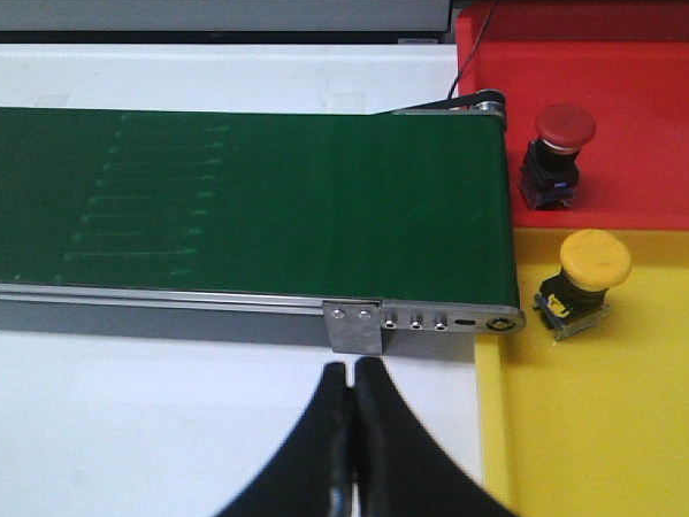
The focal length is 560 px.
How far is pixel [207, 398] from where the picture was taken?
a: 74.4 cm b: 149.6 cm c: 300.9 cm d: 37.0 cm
d
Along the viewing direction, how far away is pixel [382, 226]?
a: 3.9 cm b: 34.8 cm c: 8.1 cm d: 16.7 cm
b
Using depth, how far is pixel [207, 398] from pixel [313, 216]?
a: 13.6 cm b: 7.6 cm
a
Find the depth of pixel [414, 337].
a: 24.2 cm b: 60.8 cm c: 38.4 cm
c
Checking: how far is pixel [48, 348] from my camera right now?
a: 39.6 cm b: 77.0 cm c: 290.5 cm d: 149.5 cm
a
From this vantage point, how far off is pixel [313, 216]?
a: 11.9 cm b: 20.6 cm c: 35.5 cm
c
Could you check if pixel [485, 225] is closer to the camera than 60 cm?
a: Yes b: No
a
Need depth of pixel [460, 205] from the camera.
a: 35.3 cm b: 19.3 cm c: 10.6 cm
a
